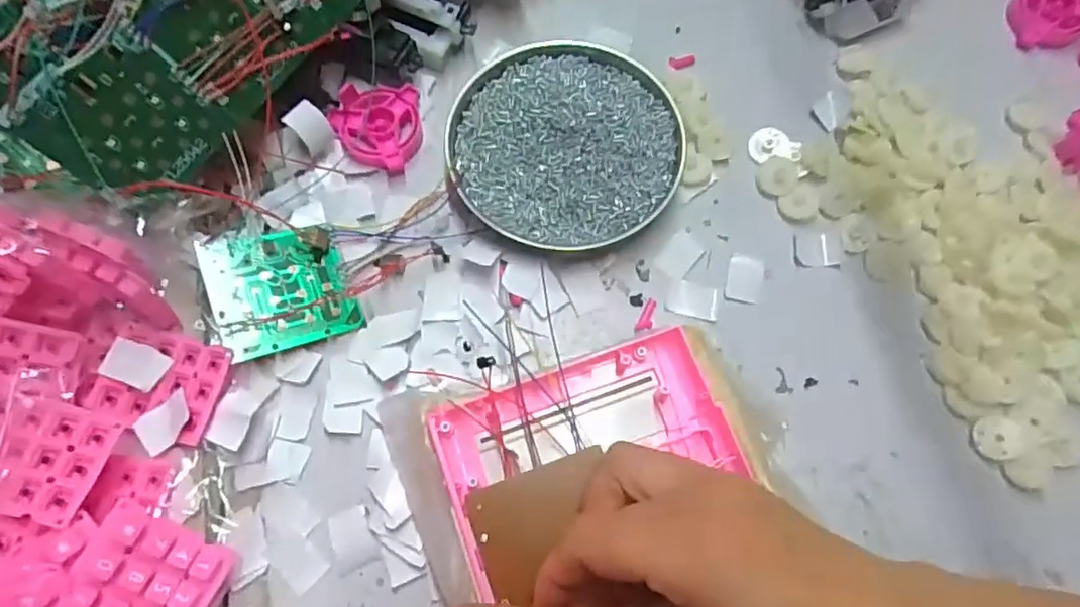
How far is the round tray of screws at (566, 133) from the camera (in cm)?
37.8
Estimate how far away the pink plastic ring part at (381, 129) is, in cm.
38.1
